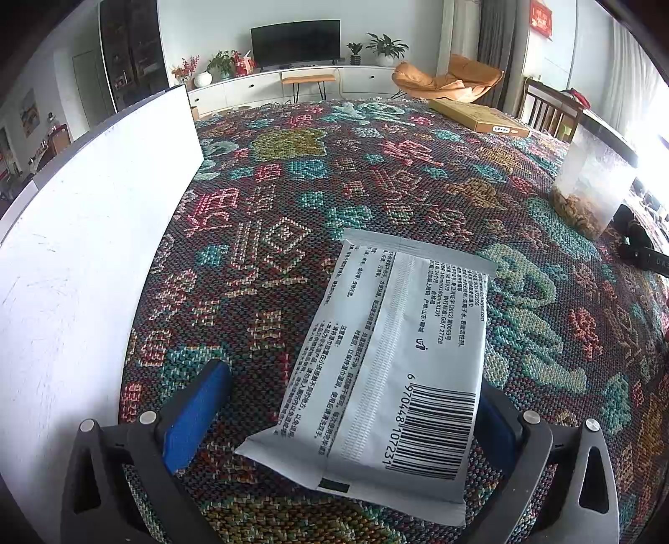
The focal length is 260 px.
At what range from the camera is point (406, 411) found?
0.252ft

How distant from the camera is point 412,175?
8.19 inches

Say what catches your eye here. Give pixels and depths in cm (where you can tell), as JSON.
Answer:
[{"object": "tall white board", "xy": [84, 234]}, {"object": "flat yellow cardboard box", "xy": [481, 114], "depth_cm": 32.8}, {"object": "woven multicoloured patterned cloth", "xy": [293, 200], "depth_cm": 18.2}]

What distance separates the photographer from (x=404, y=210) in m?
0.175

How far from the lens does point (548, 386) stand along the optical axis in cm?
9.7

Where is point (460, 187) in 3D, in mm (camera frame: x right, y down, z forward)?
(110, -90, 201)

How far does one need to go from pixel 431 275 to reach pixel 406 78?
6.752ft

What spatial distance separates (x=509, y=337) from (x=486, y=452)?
2.80 inches

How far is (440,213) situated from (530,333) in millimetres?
106

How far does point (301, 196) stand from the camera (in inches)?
7.28

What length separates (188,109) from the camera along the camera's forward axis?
0.605 feet

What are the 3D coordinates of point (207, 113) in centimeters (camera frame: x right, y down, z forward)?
(-134.7, -179.8, 195.1)

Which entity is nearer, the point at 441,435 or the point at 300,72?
the point at 441,435

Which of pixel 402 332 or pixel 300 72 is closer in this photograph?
pixel 402 332

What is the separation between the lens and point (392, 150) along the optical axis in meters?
0.242

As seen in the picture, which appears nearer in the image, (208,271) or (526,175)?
(208,271)

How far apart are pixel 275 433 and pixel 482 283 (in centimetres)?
10.7

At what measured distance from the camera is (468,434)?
0.226 ft
